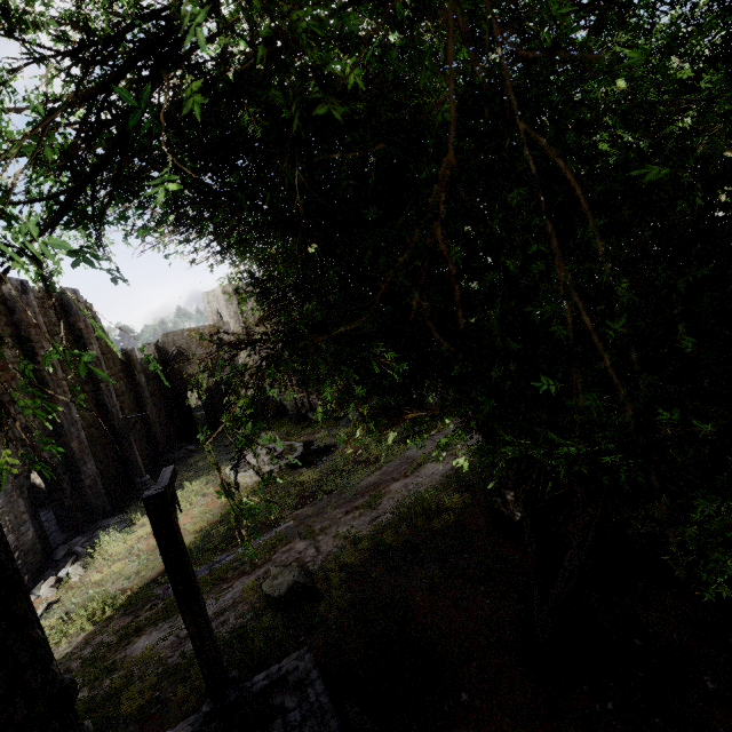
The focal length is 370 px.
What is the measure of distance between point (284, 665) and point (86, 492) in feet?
52.9

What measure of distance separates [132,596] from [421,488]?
10268 mm

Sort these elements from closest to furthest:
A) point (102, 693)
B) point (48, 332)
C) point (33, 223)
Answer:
point (33, 223)
point (102, 693)
point (48, 332)

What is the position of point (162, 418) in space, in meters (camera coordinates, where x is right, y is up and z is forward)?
(-16.66, -4.27, 30.03)

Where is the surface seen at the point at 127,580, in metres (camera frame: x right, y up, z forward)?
(-8.39, -7.55, 12.88)

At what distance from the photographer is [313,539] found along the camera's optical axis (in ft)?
41.2

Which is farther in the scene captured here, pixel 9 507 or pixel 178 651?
pixel 9 507

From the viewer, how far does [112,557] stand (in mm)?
14633

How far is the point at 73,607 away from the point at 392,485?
1155cm

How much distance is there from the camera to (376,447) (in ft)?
62.3

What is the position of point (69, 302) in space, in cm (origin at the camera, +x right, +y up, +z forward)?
(-1665, 356, 2053)

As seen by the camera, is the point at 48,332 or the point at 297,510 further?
the point at 48,332

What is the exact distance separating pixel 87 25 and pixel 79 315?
25.1 metres

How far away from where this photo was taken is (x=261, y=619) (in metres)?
9.76

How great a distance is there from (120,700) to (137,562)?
6.21m

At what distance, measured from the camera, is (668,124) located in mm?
2381

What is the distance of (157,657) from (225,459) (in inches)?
588

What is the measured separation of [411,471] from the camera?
51.0 ft

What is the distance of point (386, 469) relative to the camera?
635 inches

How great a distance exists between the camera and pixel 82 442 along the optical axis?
61.1ft

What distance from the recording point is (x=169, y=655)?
30.3 ft

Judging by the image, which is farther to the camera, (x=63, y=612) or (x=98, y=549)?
(x=98, y=549)

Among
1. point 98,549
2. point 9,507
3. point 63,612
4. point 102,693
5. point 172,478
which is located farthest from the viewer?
point 98,549
